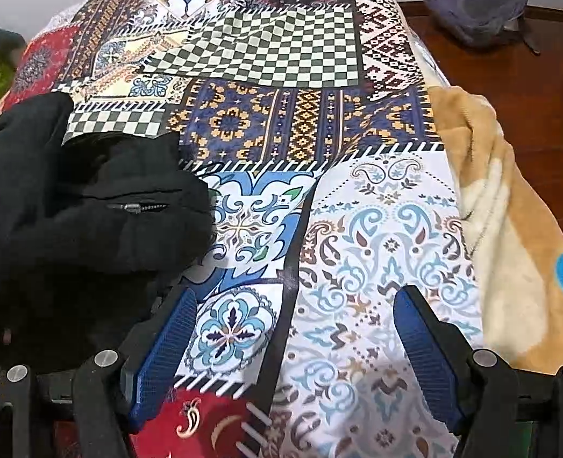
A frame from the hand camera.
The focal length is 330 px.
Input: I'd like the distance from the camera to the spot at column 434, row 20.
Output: 113.1cm
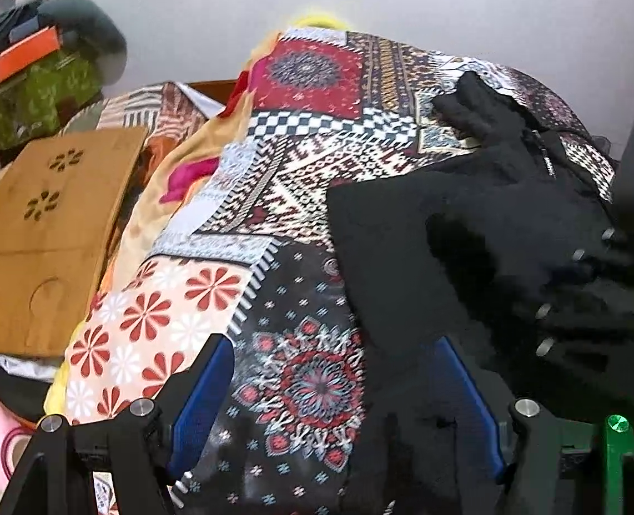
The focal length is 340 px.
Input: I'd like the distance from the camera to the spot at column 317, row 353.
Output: 21.7cm
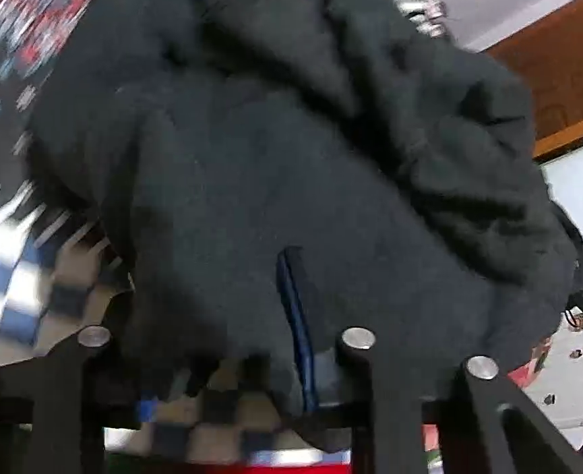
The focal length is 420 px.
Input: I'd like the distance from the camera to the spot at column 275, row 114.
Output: 20.0cm
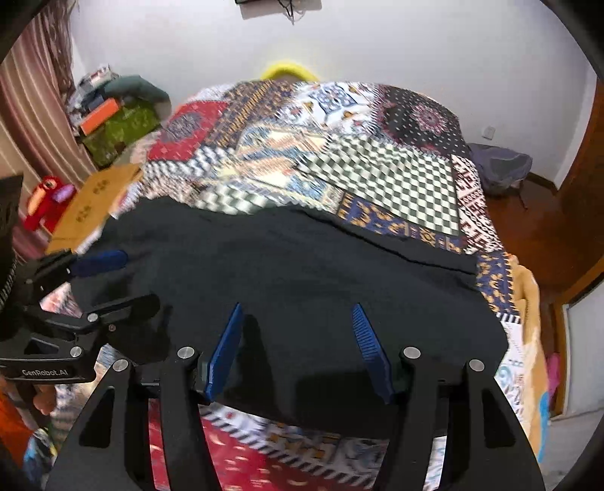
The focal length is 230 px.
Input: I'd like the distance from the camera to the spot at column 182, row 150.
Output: 42.5cm
